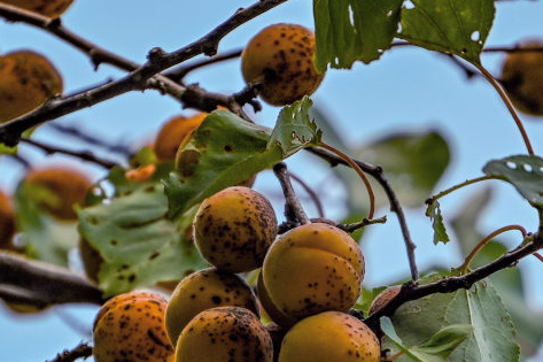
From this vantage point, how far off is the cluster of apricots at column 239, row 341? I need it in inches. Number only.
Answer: 24.5
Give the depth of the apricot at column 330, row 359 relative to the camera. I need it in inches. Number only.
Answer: 23.5
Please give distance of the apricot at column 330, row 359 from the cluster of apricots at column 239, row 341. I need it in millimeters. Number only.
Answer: 41
